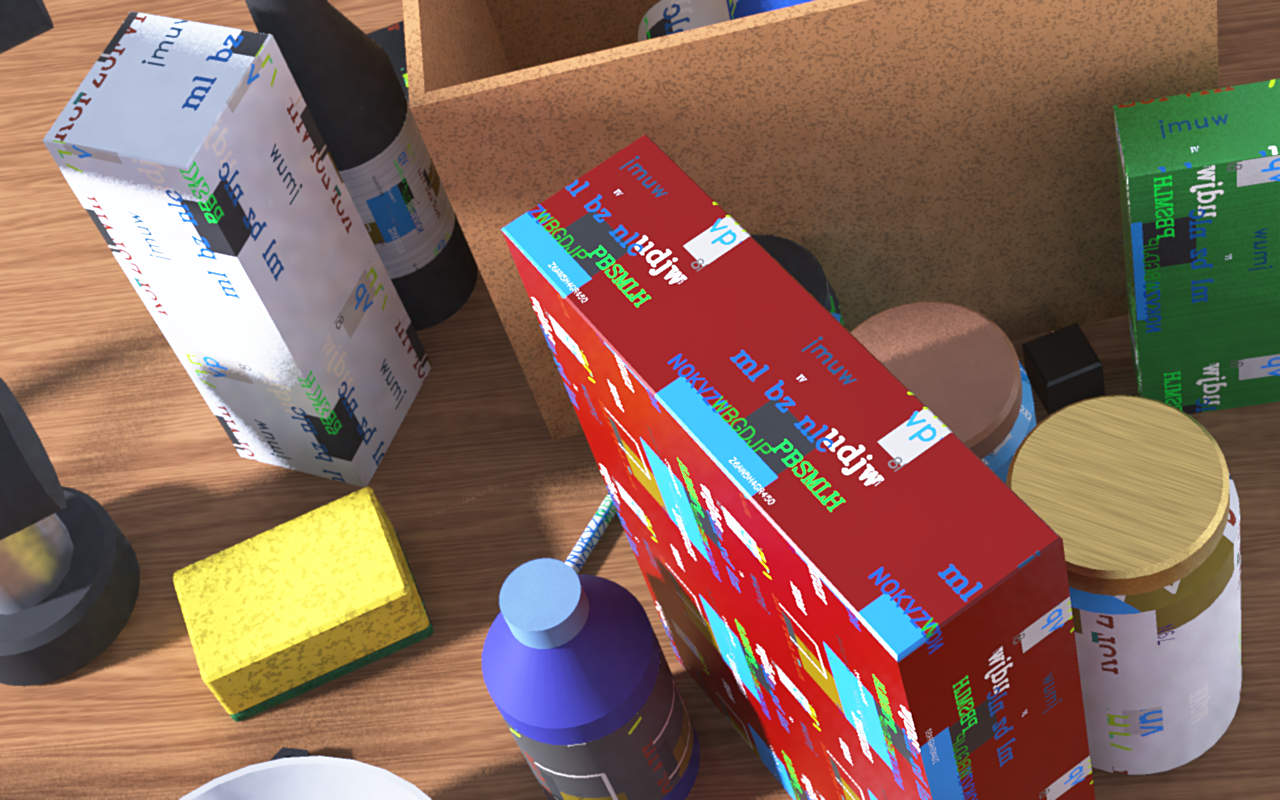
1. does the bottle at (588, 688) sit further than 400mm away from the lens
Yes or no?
Yes.
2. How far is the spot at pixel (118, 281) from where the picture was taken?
Approximately 1141mm.
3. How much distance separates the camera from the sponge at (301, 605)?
955mm from the camera.
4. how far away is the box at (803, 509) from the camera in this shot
About 637mm from the camera.
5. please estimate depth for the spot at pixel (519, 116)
Its depth is about 861mm.
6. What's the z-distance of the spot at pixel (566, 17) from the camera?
1087mm from the camera.
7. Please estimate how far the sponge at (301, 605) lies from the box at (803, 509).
Approximately 373mm.
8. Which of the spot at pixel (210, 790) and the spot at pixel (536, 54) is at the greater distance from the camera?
The spot at pixel (536, 54) sits farther back.
